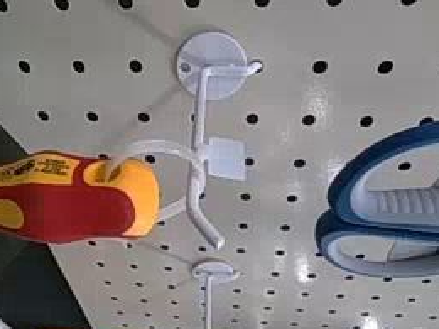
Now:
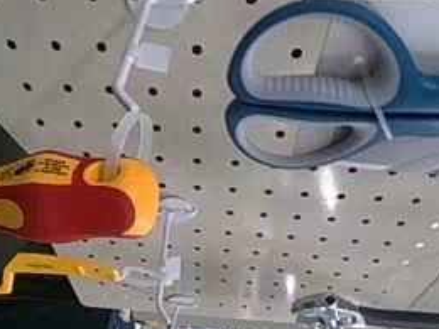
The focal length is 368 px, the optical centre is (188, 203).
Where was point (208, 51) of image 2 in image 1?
[265, 120]
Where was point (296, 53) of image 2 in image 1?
[364, 120]
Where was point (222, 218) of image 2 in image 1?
[264, 278]
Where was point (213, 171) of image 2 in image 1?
[259, 235]
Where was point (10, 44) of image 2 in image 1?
[42, 116]
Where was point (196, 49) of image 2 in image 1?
[251, 118]
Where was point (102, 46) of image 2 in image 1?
[144, 116]
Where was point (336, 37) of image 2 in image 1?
out of view
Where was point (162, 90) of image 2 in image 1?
hidden
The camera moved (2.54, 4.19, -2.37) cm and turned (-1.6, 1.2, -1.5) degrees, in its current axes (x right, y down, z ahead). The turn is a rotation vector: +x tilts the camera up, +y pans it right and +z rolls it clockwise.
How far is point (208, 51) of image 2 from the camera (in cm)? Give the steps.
Match in image 1: (265, 120)
Lens distortion: small
With the camera's turn undone = (265, 120) rotated by (1.6, -1.2, 1.5) degrees = (260, 111)
Disparity in y = 111 - 51 = 60 px
Pixels from centre = 111 - 203 = -92 px
Depth = (focal length * move down - pixels from centre * move ahead) / disparity = (368 * 4.19 - (-92) * (-2.37)) / 60 = (1541.92 - 218.04) / 60 = 1323.88 / 60 = 22.1 cm
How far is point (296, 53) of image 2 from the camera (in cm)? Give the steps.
Match in image 1: (364, 120)
Lens distortion: small
With the camera's turn undone = (364, 120) rotated by (1.6, -1.2, 1.5) degrees = (358, 115)
Disparity in x = 358 - 296 = 62 px
Pixels from centre = 358 - 188 = 170 px
Depth = (focal length * move right - pixels from centre * move ahead) / disparity = (368 * 2.54 - 170 * (-2.37)) / 62 = (934.72 - (-402.9)) / 62 = 1337.62 / 62 = 21.6 cm
